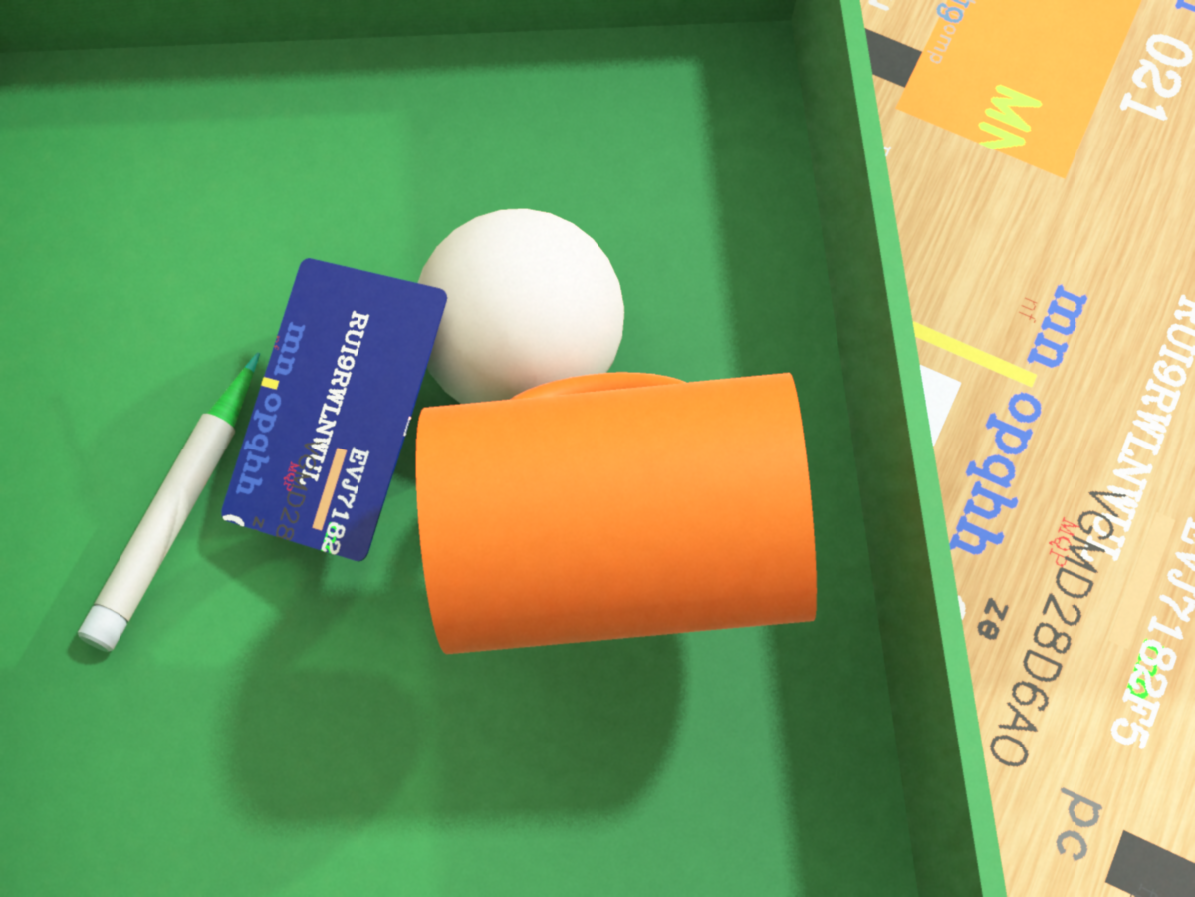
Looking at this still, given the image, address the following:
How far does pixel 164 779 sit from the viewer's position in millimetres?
534

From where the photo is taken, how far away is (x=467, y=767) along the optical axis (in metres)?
0.540

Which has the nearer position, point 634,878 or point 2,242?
point 634,878

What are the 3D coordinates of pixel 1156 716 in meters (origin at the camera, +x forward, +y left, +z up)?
(0.558, -0.176, -0.084)

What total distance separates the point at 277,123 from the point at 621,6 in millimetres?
129

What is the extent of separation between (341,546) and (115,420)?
10.0 centimetres

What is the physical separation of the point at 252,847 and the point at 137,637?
7.6cm

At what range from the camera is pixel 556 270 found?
0.533 meters

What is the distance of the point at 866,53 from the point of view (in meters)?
0.559

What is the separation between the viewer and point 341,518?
1.751 ft

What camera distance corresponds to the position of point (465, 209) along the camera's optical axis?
613 millimetres

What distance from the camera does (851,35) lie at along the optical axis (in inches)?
22.09

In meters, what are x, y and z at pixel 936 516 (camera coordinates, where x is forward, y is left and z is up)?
(0.500, -0.096, -0.019)

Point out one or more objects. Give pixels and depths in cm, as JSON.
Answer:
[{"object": "ball", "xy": [521, 306], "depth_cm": 52.9}, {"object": "card", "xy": [334, 408], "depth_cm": 54.2}]

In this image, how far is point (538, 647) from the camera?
1.821 feet

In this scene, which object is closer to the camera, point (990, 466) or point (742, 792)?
point (742, 792)

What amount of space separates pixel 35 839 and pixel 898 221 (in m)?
0.349

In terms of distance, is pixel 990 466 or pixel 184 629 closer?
pixel 184 629
